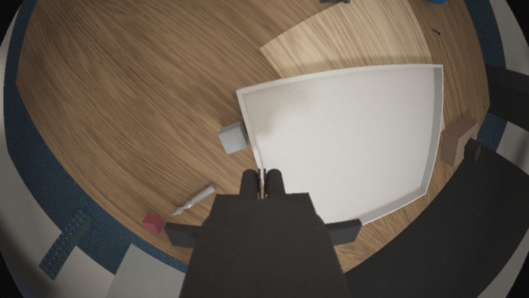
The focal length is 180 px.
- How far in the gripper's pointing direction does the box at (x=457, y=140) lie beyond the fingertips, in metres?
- Looks like 0.036 m.
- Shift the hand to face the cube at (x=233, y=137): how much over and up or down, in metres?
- Roughly 0.027 m to the left and 0.023 m up.
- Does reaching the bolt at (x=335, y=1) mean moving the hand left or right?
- Right!
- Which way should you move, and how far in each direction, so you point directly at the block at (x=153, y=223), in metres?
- Shift it 0.163 m to the left and 0.106 m down.
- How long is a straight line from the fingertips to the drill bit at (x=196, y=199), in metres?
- That's about 0.116 m.
